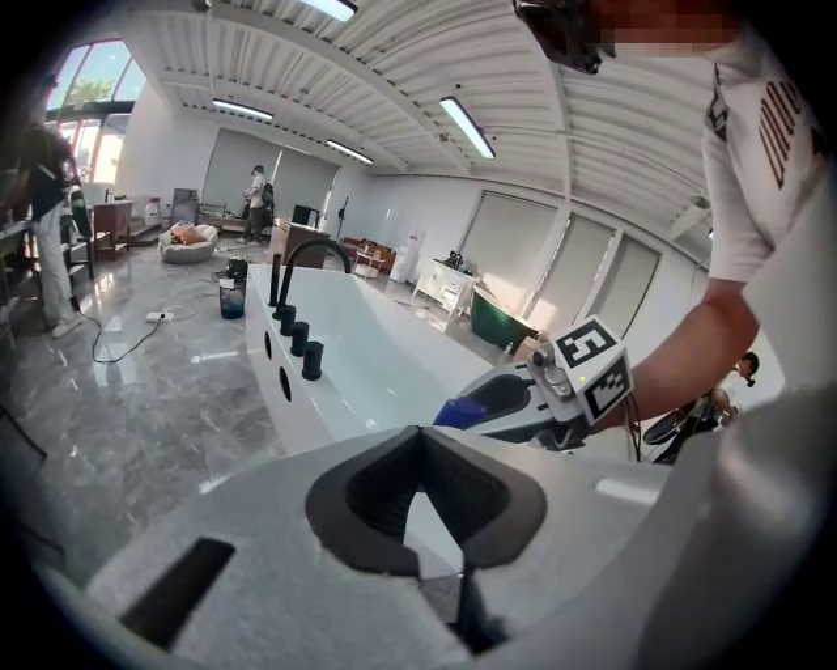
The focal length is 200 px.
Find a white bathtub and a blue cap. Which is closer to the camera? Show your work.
White bathtub: pixel (381, 372), depth ≈ 120.9 cm
Blue cap: pixel (462, 414), depth ≈ 20.2 cm
Depths: 20.2 < 120.9
Closer: blue cap
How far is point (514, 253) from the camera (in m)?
3.355
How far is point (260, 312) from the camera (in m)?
0.666
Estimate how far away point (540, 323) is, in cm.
325.2
